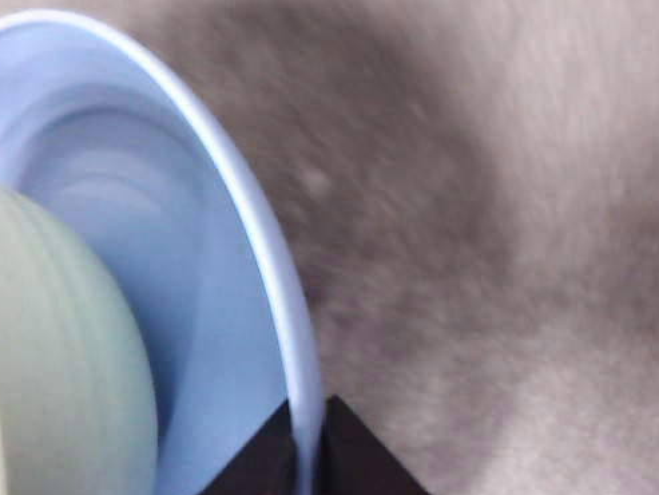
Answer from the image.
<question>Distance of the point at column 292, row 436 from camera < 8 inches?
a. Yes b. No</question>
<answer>a</answer>
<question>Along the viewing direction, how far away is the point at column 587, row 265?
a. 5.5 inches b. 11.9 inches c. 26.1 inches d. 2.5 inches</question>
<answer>a</answer>
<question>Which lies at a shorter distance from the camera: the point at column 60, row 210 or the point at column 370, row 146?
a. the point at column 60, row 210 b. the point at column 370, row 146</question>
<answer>b</answer>
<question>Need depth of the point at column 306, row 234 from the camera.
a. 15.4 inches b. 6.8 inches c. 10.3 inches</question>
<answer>b</answer>
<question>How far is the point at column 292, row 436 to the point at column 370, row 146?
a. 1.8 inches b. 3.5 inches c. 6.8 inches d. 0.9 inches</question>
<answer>b</answer>
